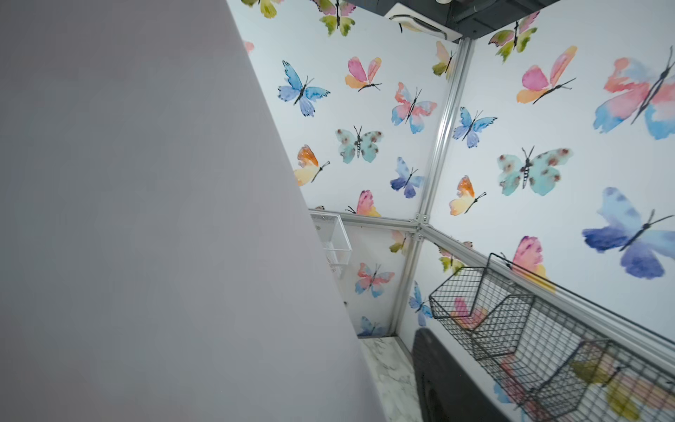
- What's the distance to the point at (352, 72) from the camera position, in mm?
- Around 656 mm
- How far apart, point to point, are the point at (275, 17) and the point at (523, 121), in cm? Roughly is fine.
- Around 63 cm
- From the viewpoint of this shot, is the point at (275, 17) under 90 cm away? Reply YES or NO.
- YES
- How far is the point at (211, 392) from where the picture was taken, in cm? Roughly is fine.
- Around 6 cm
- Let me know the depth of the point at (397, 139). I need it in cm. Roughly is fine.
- Around 73 cm
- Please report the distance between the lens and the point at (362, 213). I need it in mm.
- Around 757 mm
